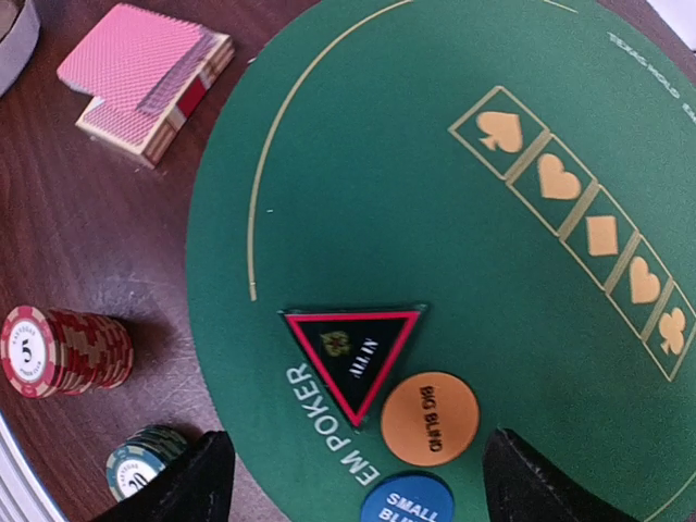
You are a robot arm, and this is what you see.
Side offset from my fingertips to the blue button, in millimetres?
Answer:
right 29 millimetres
Can you tell how far the blue button is from the camera, in millimetres?
Answer:
~159 millimetres
In image space from the wrist cam, does the gripper go up or down toward the blue button?
Answer:
down
